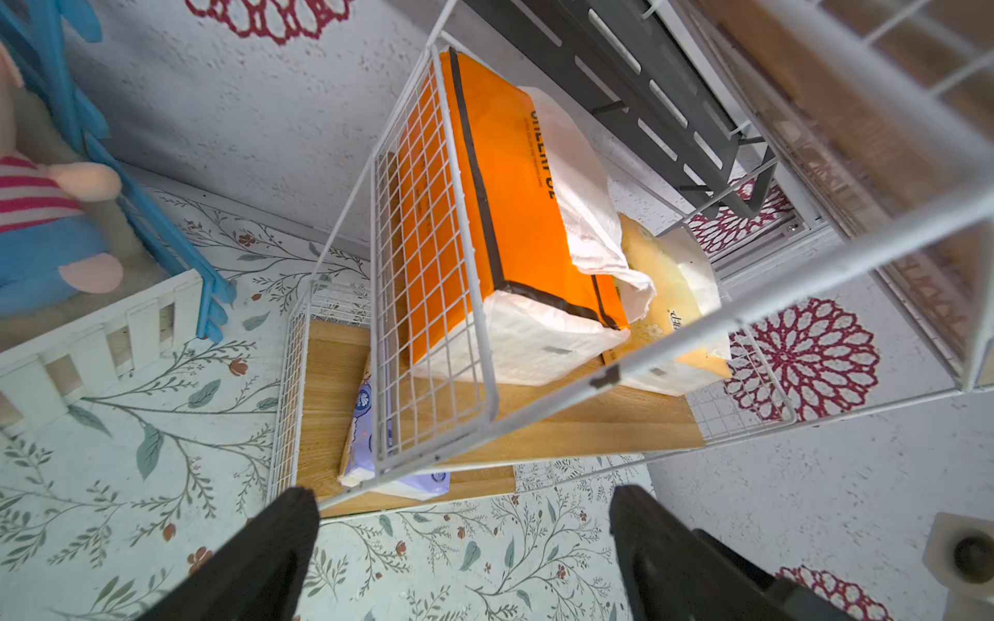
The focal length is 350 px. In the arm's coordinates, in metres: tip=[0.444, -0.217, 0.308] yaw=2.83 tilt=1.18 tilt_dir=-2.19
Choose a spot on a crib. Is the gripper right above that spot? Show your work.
Crib: pixel (70, 363)
Spot straight below the gripper: (263, 547)
Error right in the picture ≈ -0.155 m
Error up in the picture ≈ 0.089 m
Picture right, in the arm's axes = (cos(yaw), sin(yaw)) = (cos(2.83), sin(2.83)) = (-0.952, 0.307)
Picture up, in the arm's axes = (-sin(yaw), cos(yaw)) = (-0.307, -0.952)
Move = error right × picture right + error up × picture up = -0.155 × (-0.952, 0.307) + 0.089 × (-0.307, -0.952) = (0.120, -0.132) m
Target = tip + move = (0.444, -0.217) + (0.120, -0.132) = (0.564, -0.349) m
Distance to move = √(0.120² + (-0.132)²) = 0.178 m
Lined up (within 0.02 m)? 0.178 ≥ 0.02, so no
